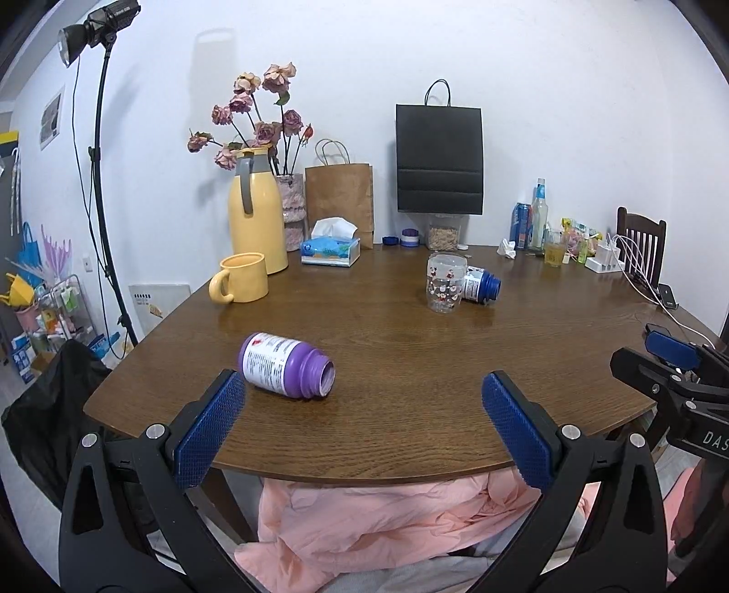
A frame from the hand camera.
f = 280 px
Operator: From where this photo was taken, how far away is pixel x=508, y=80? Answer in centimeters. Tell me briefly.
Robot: In camera coordinates, pixel x=508, y=80 has a depth of 66.3 centimeters.
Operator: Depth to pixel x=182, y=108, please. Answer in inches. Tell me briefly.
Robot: The depth of pixel x=182, y=108 is 28.4 inches.
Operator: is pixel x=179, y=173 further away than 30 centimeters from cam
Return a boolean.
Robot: true
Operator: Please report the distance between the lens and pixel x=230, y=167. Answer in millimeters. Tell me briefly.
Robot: Measured from the camera, pixel x=230, y=167 is 645 millimeters away.
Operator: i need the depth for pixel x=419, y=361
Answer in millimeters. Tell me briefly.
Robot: Pixel x=419, y=361 appears at a camera distance of 353 millimeters.
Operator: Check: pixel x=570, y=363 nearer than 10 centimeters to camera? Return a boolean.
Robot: false
